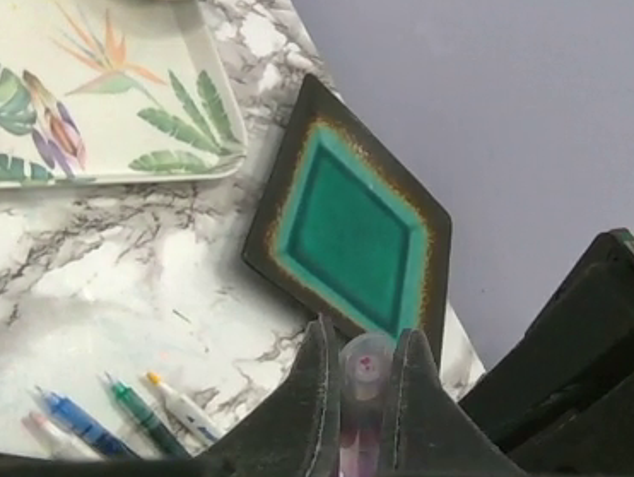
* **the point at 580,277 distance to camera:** 168 millimeters
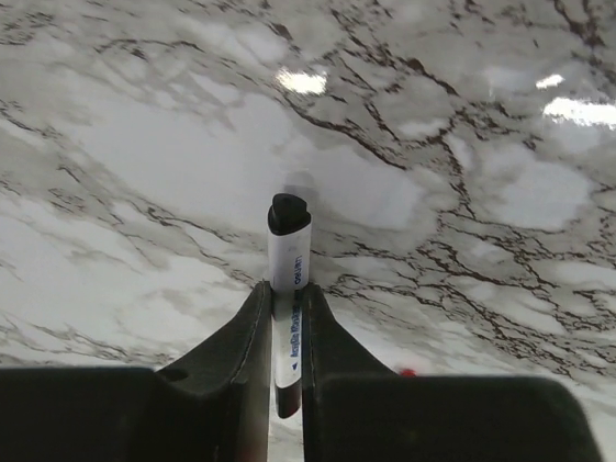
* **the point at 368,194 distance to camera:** 123 millimeters
